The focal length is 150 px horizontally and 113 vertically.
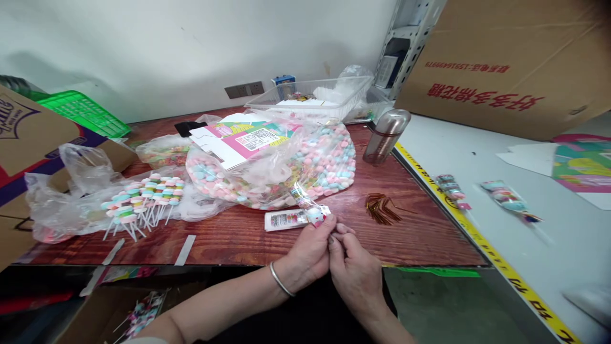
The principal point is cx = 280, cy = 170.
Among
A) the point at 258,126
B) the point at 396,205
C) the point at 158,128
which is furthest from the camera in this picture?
the point at 158,128

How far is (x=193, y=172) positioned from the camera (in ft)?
1.440

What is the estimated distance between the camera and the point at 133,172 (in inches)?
28.25

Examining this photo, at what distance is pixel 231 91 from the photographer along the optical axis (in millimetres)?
1003

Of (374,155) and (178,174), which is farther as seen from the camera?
(178,174)

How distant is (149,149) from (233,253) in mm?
603

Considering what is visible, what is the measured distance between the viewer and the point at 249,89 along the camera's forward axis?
3.233 ft

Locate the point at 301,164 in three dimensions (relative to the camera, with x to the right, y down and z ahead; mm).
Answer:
(61, -23, 436)

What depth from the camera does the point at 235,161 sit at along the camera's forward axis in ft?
1.333

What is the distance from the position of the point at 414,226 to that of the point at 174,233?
0.605 metres

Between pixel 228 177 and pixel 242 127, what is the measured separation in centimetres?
25.6

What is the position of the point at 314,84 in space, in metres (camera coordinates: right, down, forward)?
(0.189, -0.624, 0.821)

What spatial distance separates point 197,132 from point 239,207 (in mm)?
343

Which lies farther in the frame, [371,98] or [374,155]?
[371,98]

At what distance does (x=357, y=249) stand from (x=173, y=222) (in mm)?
491

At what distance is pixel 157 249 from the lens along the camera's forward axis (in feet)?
1.303

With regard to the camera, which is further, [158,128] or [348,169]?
[158,128]

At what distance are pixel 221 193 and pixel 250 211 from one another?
10.5 cm

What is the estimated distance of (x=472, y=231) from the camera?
1.004 feet

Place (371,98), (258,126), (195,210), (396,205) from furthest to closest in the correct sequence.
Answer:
(371,98) > (258,126) > (195,210) > (396,205)

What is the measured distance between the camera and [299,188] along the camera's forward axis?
0.335 metres

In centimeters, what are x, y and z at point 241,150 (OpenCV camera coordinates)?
(-11.2, -7.8, 43.3)

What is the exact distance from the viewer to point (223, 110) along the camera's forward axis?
108.2cm
